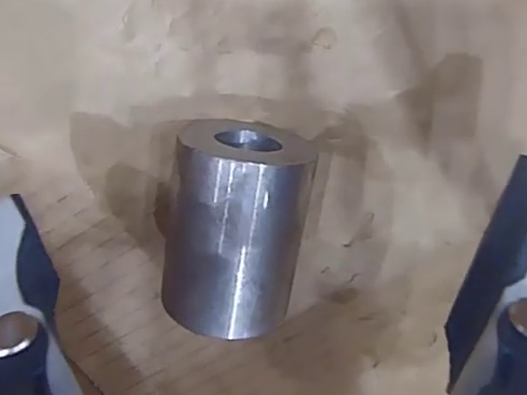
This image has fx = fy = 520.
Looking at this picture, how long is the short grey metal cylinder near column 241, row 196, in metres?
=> Roughly 0.057 metres.
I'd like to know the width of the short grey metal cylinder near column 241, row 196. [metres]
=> I'd say 0.034 metres.
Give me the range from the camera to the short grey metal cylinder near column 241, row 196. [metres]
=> Roughly 0.124 metres from the viewpoint.
